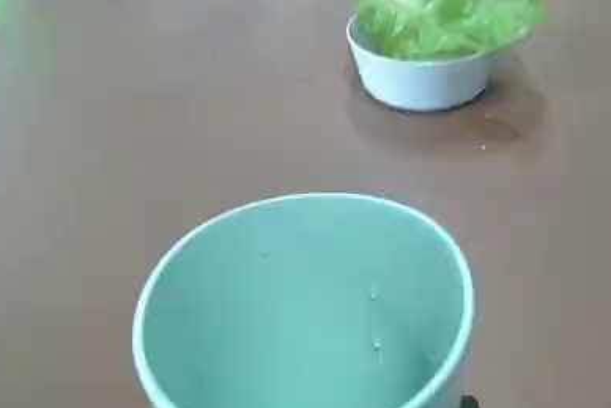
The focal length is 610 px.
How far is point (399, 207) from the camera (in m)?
0.131
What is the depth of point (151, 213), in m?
0.380
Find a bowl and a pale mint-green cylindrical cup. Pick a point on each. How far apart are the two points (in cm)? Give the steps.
Bowl: pixel (448, 82), depth ~ 42.7 cm
Pale mint-green cylindrical cup: pixel (301, 337), depth ~ 15.5 cm
Offset in the image plane ~ 14.1 cm
Depth offset = 42.7 - 15.5 = 27.2 cm
Total distance = sqrt(offset in the image plane**2 + depth offset**2) = sqrt(14.1**2 + 27.2**2) = 30.6 cm
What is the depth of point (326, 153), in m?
0.419
